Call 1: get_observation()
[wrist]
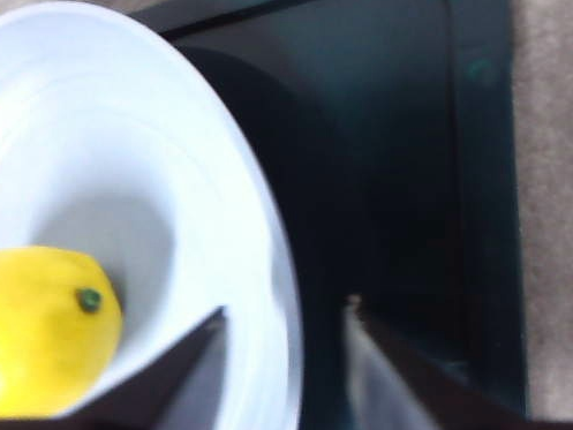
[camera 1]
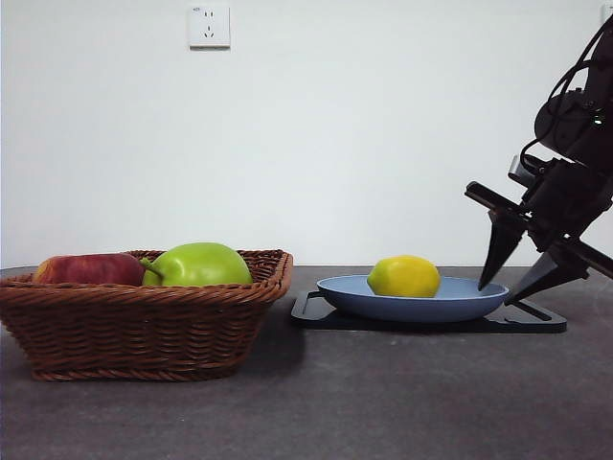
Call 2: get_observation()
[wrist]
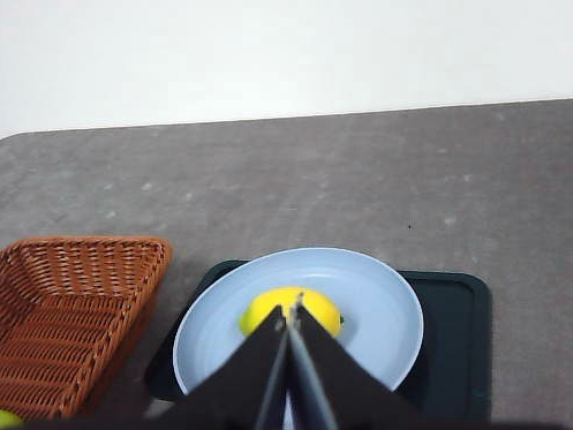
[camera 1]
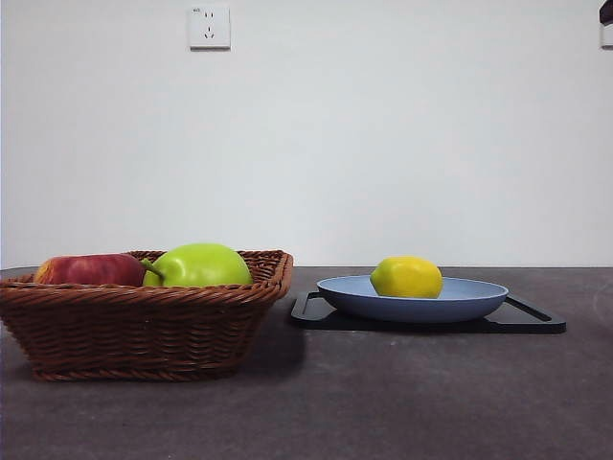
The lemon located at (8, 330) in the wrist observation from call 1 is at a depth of 0.134 m.
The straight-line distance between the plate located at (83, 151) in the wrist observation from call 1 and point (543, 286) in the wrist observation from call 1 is 0.146 m.
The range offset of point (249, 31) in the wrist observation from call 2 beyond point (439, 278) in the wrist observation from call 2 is 0.306 m.
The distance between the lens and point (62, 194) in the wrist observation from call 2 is 0.744 m.
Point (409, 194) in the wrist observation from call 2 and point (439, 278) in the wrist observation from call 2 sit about 0.152 m from each other.
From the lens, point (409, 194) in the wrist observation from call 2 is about 0.587 m away.
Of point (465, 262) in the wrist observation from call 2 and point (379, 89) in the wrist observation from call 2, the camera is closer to point (465, 262) in the wrist observation from call 2.
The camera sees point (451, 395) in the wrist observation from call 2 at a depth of 0.365 m.
